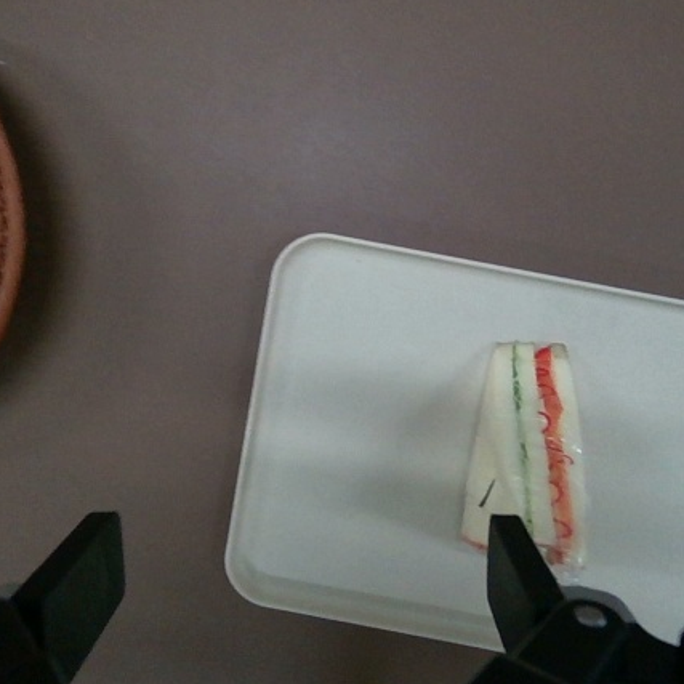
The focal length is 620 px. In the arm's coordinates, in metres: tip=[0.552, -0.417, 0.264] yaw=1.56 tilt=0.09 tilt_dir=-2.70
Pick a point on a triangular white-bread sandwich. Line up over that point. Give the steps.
Triangular white-bread sandwich: at (524, 458)
Spot straight below the gripper: (352, 367)
Error right in the image ≈ 0.111 m
Error up in the image ≈ -0.056 m
Image right, in the arm's axes = (cos(yaw), sin(yaw)) = (cos(1.56), sin(1.56)) = (0.011, 1.000)
Image up, in the arm's axes = (-sin(yaw), cos(yaw)) = (-1.000, 0.011)
Move = error right * image right + error up * image up = 0.111 * (0.011, 1.000) + (-0.056) * (-1.000, 0.011) = (0.057, 0.110) m
Target = tip + move = (0.552, -0.417) + (0.057, 0.110) = (0.609, -0.307) m
Length of the move = sqrt(0.057^2 + 0.110^2) = 0.124 m
Lined up before moving (within 0.02 m)? 0.124 >= 0.02, so no
